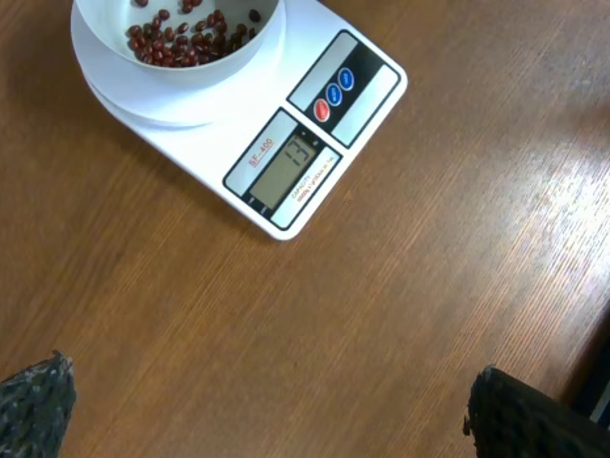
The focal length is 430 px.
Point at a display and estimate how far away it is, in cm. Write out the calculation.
Location: (297, 152)
Edge pixels: (260, 201), (305, 141)
Span in the image = sqrt((305 - 260)**2 + (201 - 141)**2) = 75 px
Physical span ~ 5.2 cm
Depth = focal length * physical span / span in the image = 430 * 5.2 / 75 = 29.8 cm
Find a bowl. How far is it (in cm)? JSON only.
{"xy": [110, 24], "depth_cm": 25.8}
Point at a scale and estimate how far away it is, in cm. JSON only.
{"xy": [265, 133], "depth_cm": 29.2}
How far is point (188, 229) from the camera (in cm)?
30.5
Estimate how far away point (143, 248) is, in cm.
30.3
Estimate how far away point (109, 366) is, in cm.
29.3
